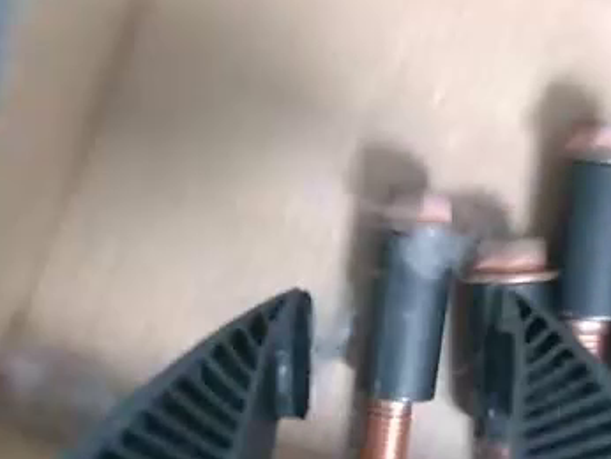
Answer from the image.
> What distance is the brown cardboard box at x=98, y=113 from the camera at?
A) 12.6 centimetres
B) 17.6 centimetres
B
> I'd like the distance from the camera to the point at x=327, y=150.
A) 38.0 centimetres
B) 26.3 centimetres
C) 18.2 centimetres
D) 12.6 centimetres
C
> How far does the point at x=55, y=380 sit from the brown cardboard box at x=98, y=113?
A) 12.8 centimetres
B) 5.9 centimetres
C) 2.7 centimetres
B
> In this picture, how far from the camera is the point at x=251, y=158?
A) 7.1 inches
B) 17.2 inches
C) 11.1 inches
A
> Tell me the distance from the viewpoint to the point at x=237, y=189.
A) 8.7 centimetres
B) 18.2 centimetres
B
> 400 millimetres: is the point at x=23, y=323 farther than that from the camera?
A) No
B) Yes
A
